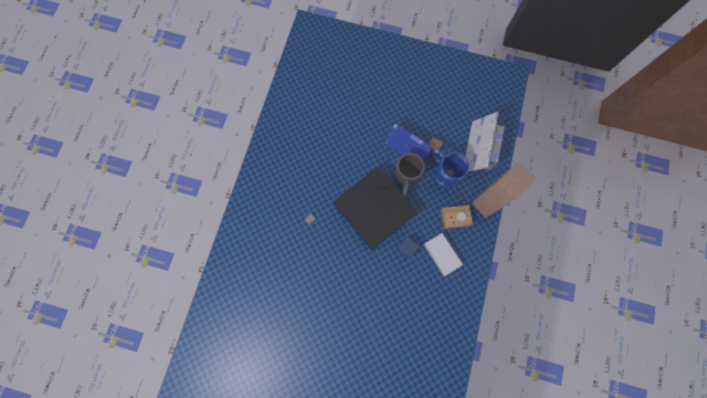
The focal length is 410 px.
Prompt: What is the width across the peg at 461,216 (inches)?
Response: 0.9

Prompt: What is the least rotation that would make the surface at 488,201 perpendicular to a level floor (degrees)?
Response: 0

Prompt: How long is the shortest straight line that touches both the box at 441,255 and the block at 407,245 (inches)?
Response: 0.8

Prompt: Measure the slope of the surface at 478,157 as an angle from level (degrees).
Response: 63

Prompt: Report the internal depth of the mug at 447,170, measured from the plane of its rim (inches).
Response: 2.9

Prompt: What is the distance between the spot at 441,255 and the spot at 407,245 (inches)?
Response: 3.7

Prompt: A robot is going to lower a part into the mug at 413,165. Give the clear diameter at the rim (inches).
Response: 2.5

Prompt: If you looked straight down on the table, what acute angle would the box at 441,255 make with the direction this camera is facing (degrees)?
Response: 33

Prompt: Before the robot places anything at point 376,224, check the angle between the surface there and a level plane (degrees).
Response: 0

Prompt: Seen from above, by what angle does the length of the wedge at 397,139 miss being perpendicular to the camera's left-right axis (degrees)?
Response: 57

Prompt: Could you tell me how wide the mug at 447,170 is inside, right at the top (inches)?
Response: 2.6

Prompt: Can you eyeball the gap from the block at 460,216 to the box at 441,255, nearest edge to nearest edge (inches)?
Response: 0.7

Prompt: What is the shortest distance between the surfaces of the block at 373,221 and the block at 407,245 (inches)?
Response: 1.3

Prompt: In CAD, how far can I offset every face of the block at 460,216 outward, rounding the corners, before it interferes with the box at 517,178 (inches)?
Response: 0.7

